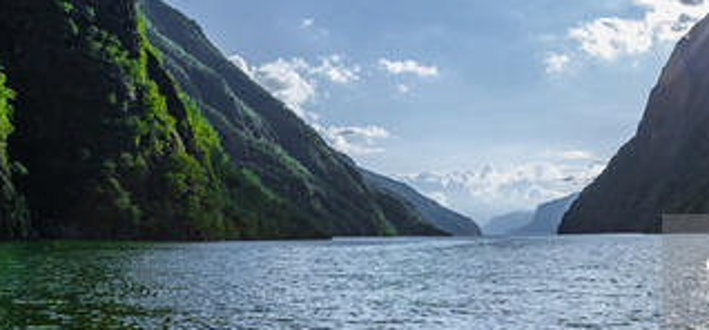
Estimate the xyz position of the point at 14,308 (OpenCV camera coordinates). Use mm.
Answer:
(-15485, 6494, 37813)

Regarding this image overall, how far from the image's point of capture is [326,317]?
41.3 metres

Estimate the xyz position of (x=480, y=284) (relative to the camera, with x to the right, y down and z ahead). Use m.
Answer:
(9.82, 9.29, 67.62)

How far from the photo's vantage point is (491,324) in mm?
39971

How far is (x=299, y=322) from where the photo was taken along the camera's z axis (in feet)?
128

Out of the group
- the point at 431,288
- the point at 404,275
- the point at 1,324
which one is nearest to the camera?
the point at 1,324

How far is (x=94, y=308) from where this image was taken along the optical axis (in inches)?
1575

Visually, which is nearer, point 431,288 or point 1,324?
point 1,324

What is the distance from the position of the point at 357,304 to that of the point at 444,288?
15.1 m

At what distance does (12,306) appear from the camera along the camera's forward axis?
127 feet

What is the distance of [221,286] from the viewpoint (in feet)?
191

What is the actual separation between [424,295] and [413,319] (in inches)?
584

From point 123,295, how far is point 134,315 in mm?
9667

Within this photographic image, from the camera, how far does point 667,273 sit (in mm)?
79149

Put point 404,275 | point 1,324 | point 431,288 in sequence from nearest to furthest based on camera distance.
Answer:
point 1,324
point 431,288
point 404,275

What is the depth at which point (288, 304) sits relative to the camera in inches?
1868

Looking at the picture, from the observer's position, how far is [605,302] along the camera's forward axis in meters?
51.5

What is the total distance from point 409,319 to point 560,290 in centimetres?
2242

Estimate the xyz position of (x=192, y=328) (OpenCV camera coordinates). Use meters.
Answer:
(-6.74, 6.73, 34.89)

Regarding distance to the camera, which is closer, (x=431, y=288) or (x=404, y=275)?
(x=431, y=288)

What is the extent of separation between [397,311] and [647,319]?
12410 mm

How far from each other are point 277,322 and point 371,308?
910 centimetres
